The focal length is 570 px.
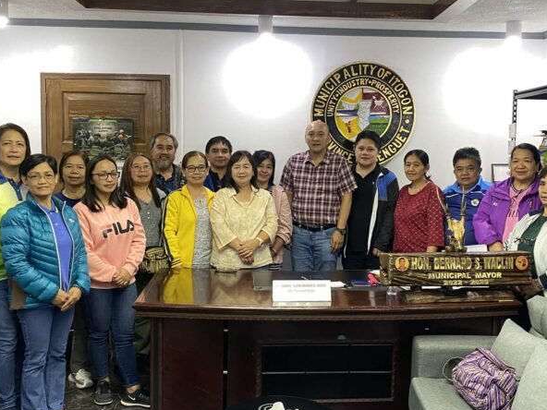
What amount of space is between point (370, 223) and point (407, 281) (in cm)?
121

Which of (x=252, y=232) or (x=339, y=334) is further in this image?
(x=252, y=232)

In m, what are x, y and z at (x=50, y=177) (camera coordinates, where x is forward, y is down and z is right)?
(2.75, -0.13, -1.06)

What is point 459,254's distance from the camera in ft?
8.70

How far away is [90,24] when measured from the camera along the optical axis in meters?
4.90

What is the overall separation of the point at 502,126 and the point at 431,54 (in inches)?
36.7

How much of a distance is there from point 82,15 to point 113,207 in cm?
233

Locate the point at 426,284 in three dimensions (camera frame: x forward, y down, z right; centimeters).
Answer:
(267, 38, 73)

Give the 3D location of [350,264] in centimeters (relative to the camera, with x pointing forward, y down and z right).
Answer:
(399, 42, 55)

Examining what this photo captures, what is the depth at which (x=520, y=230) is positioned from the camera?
9.87ft

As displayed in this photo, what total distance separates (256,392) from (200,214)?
1.10m

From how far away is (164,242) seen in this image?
11.0ft

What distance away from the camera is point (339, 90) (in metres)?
4.97

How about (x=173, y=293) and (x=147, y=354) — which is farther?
(x=147, y=354)

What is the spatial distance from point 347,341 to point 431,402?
0.55 meters

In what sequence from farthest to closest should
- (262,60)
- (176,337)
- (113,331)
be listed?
(262,60)
(113,331)
(176,337)

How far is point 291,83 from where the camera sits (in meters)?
4.98

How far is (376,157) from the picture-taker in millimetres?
3866

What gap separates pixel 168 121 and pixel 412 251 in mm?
2472

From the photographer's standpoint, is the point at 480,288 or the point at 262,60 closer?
the point at 480,288

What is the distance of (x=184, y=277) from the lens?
10.3 ft

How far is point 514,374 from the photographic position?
2.25 metres

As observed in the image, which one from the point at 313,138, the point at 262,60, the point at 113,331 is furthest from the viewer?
the point at 262,60
